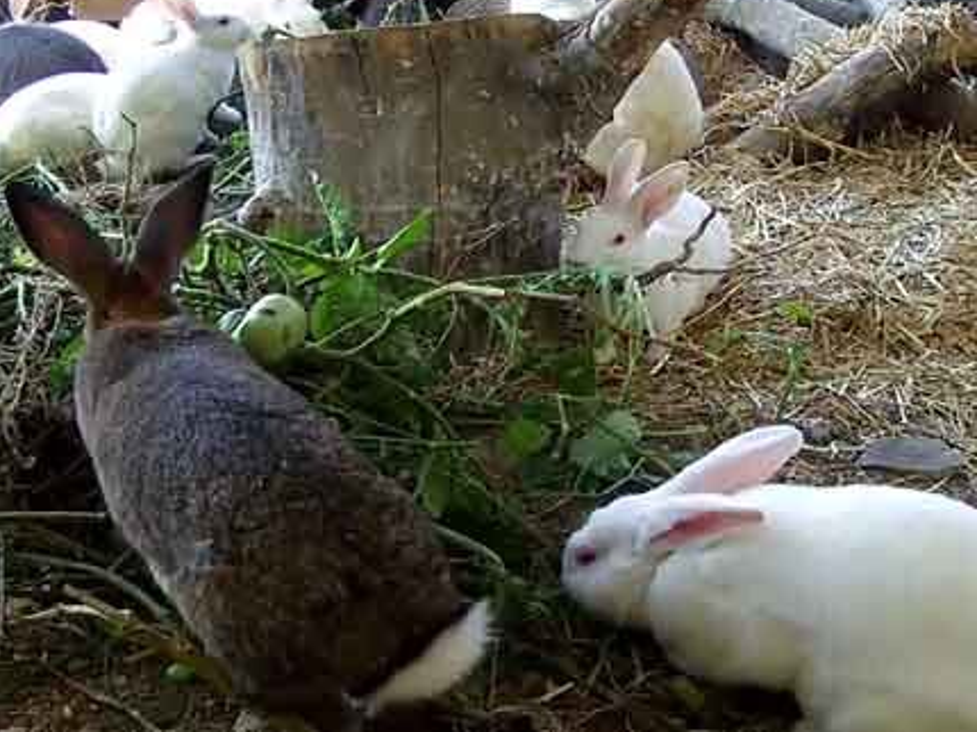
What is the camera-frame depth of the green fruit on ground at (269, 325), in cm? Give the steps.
Edge pixels: (299, 301), (250, 353)
True size across the line of sight ≈ 10.0 cm
Size in the image = √((299 - 250)² + (353 - 301)²) = 71 px
Focal length ≈ 1490 px
Depth = focal length × true size / size in the image = 1490 × 10.0 / 71 = 209.9 cm
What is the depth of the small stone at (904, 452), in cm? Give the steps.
Edge pixels: (859, 456), (963, 460)
True size across the line of sight ≈ 16.9 cm
Size in the image = √((963 - 859)² + (460 - 456)²) = 104 px
Depth = focal length × true size / size in the image = 1490 × 16.9 / 104 = 242.1 cm
